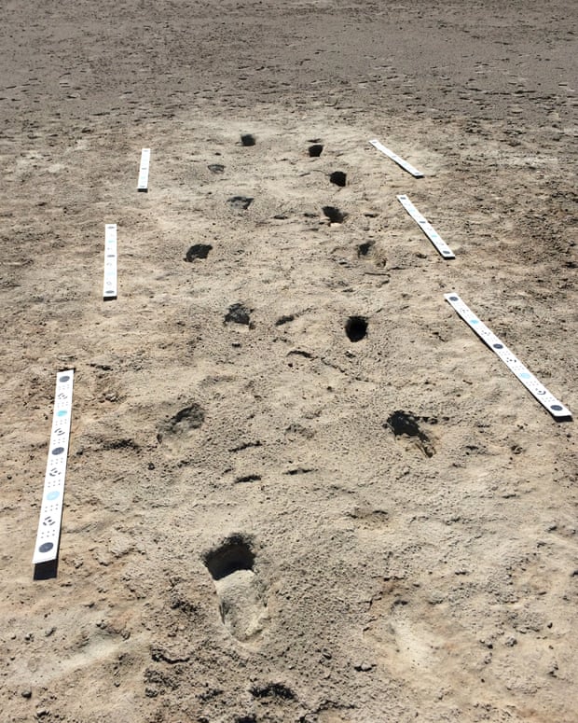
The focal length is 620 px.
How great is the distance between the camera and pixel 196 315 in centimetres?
399

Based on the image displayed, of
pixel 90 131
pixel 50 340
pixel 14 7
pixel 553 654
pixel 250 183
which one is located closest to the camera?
pixel 553 654

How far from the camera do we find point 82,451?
308cm

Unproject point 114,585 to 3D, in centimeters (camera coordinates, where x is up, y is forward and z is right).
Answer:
(-91, 250, -71)

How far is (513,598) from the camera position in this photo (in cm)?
246

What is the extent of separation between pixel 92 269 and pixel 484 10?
10.4 metres

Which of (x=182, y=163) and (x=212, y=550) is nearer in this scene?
(x=212, y=550)

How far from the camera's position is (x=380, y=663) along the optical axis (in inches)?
88.7

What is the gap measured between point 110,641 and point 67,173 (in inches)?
183

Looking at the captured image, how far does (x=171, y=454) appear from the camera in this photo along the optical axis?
307 centimetres

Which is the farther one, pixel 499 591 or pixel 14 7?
pixel 14 7

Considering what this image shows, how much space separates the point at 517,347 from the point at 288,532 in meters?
1.95

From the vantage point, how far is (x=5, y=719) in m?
2.11

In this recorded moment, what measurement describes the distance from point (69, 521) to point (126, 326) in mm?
1473

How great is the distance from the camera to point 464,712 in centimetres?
213

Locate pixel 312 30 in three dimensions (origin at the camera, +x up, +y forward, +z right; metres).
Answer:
(5.54, 10.30, 0.40)

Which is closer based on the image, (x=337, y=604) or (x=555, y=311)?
(x=337, y=604)

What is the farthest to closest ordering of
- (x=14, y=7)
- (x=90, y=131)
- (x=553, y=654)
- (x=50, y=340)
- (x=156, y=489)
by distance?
(x=14, y=7) → (x=90, y=131) → (x=50, y=340) → (x=156, y=489) → (x=553, y=654)

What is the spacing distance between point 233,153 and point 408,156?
1756 mm

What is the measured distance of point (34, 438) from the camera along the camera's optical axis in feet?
10.3

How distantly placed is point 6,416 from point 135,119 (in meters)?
4.77

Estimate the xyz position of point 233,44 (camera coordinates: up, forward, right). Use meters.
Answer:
(4.97, 9.64, -0.87)

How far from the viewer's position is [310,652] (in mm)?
2281
